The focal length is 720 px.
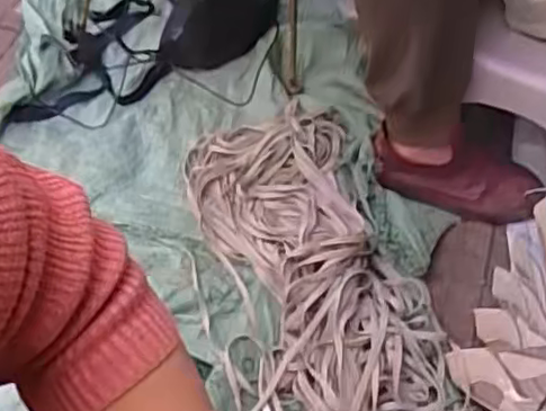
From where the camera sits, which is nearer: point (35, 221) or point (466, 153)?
point (35, 221)

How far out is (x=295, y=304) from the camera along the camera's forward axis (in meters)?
0.841

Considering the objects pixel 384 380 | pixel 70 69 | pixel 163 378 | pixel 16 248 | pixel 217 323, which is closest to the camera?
pixel 16 248

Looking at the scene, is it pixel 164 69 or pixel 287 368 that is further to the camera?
pixel 164 69

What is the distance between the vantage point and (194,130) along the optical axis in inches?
40.80

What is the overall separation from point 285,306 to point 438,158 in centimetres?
26.6

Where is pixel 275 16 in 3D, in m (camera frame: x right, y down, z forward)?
(0.004, -0.283, 1.095)

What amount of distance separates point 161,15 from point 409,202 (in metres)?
0.486

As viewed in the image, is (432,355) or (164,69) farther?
(164,69)

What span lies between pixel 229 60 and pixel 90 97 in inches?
8.42

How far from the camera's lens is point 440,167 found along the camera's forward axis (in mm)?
901

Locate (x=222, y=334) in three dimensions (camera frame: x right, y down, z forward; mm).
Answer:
(-60, 155, 859)

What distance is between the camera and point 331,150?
37.43 inches

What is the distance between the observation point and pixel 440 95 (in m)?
0.859

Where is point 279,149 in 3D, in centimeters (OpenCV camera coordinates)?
(0.9, -7.4, 95.3)

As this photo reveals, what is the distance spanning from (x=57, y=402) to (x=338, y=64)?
901 millimetres

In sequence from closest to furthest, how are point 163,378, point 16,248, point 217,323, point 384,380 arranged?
point 16,248 < point 163,378 < point 384,380 < point 217,323

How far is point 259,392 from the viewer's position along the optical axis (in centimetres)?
81.0

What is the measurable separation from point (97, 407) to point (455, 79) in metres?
0.659

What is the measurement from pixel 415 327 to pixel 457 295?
0.438ft

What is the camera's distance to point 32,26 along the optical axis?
3.574 ft

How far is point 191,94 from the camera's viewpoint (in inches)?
40.93

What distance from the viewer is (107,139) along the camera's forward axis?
104.1 cm
